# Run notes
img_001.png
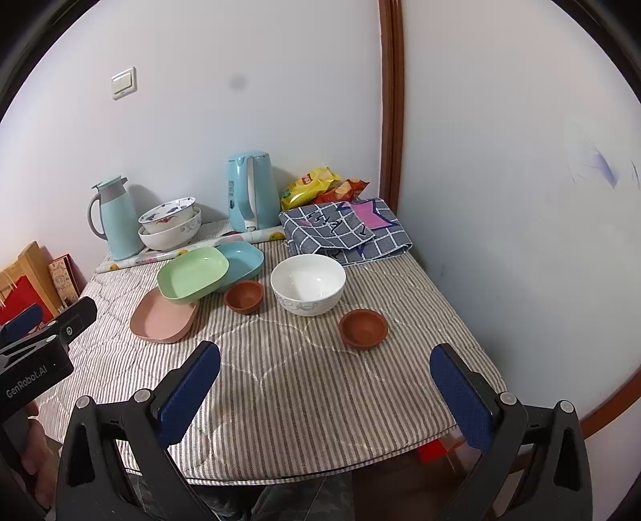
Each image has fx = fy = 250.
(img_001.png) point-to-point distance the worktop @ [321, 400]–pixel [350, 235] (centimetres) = 36.4
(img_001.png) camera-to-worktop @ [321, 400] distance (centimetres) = 28.8
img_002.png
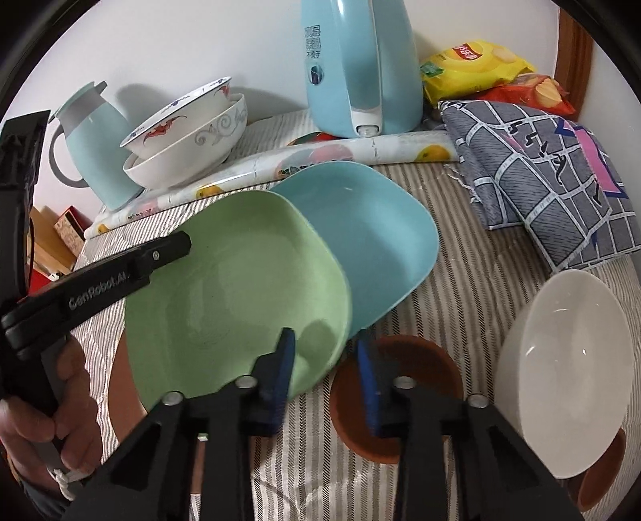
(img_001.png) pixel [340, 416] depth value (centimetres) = 27.1
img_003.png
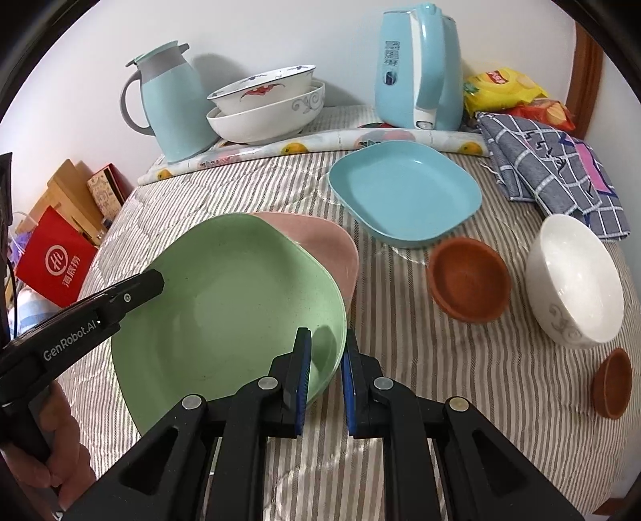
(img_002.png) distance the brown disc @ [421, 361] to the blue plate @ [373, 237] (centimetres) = 10.1
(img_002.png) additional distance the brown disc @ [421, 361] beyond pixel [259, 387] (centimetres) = 4.6
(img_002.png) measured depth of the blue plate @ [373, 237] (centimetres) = 18.5
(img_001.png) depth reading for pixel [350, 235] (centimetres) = 54.6
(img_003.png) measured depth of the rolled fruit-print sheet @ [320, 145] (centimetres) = 29.6
